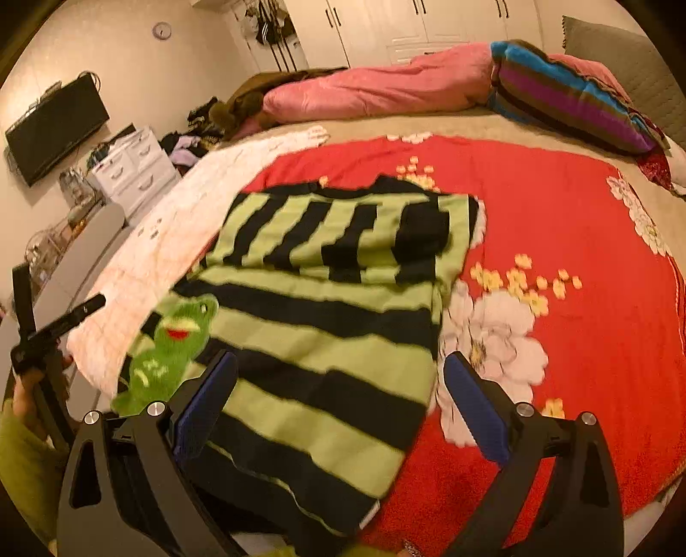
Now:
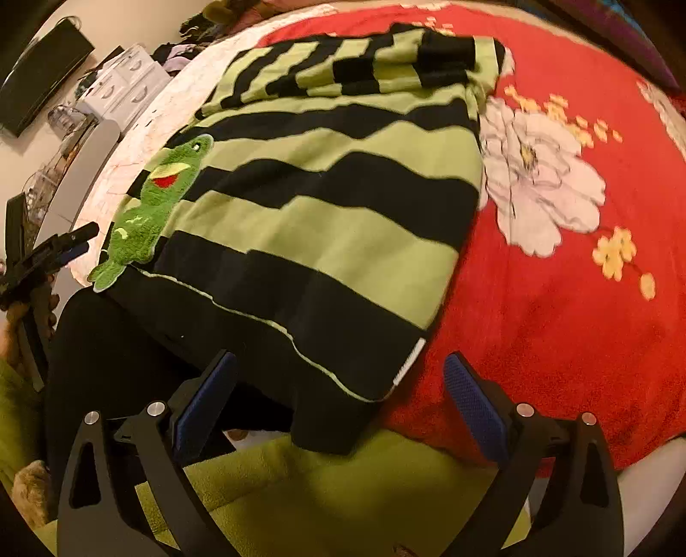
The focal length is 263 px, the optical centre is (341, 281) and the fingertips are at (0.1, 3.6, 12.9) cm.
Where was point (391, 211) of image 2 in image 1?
[361, 424]
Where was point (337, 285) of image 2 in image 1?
[322, 470]
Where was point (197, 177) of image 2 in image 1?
[206, 344]
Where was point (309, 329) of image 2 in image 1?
[306, 493]
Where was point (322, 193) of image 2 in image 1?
[311, 402]
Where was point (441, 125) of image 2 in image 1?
[406, 342]
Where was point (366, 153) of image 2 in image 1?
[345, 373]
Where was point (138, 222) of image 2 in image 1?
[156, 370]
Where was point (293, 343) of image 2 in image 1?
[294, 498]
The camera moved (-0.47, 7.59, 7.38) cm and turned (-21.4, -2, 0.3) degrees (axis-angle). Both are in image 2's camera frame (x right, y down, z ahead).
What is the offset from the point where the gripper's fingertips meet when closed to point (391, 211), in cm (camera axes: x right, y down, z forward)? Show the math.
Match in image 1: (361, 424)
Lens distortion: too large to triangulate
Estimated depth ≈ 13.9 cm
Right of the camera ≈ 2.8 cm
Down from the camera ≈ -3.9 cm
From the fingertips = (right, down, depth) − fingertips = (2.8, -3.9, 13.9) − (0.1, 3.6, 12.9) = (2.7, -7.5, 1.0) cm
Between the fingers? no
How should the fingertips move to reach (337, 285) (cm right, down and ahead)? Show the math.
Match in image 1: (322, 470)
Lens distortion: too large to triangulate
Estimated depth ≈ 13.8 cm
Right of the camera = (x − centre x) × depth / focal length = (337 − 341) × 13.8 / 263 = -0.2 cm
Down from the camera = (y − centre y) × depth / focal length = (285 − 281) × 13.8 / 263 = 0.2 cm
From the fingertips = (right, down, depth) − fingertips = (-0.2, 0.2, 13.8) − (0.1, 3.6, 12.9) = (-0.3, -3.4, 0.9) cm
Between the fingers? no
